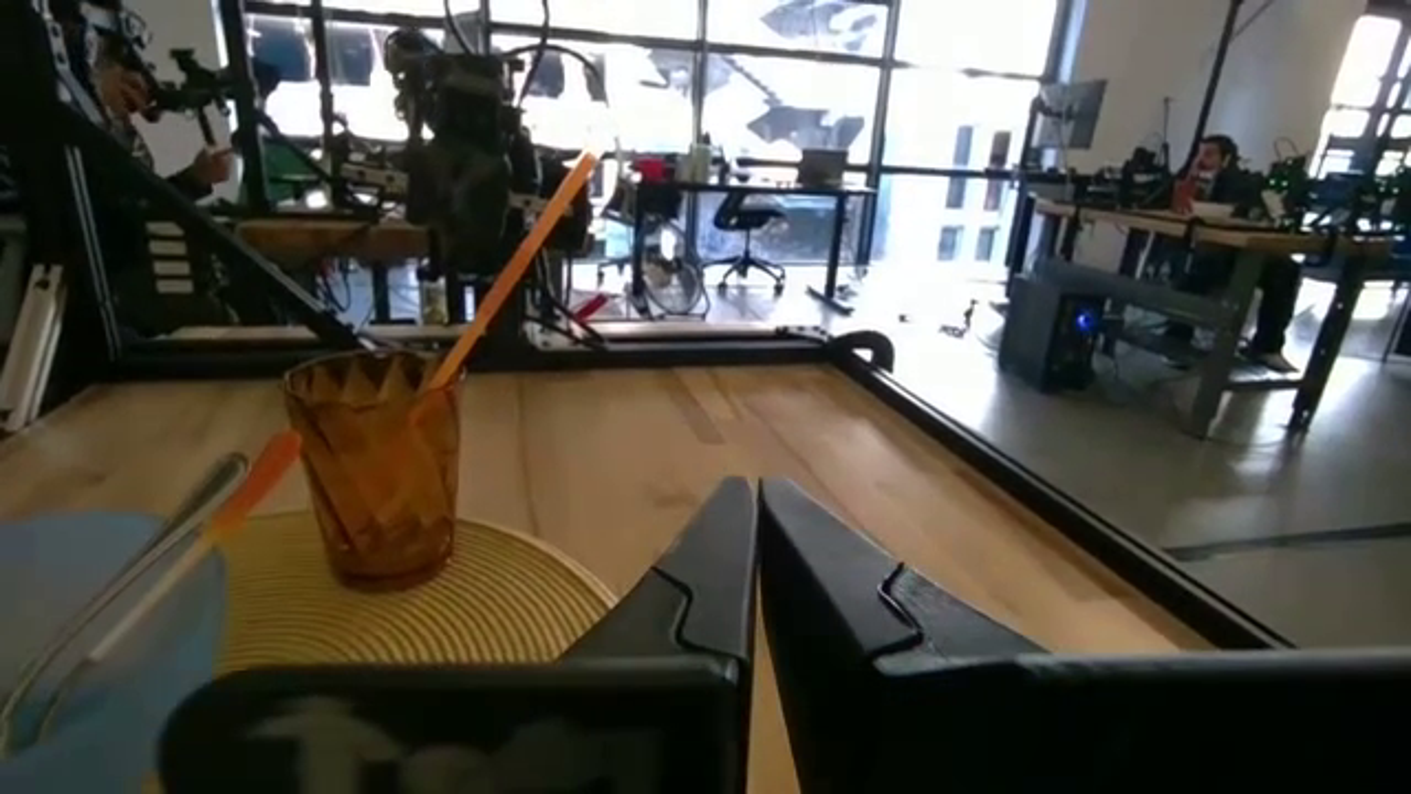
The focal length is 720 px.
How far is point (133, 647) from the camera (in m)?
0.26
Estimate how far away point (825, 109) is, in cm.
441.9
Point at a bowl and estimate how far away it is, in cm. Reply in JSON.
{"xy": [67, 552], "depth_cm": 30.0}
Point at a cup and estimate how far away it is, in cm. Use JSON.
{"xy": [380, 455], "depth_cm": 34.3}
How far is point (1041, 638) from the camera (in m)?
0.37
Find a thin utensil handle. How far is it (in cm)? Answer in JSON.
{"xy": [217, 486], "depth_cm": 29.8}
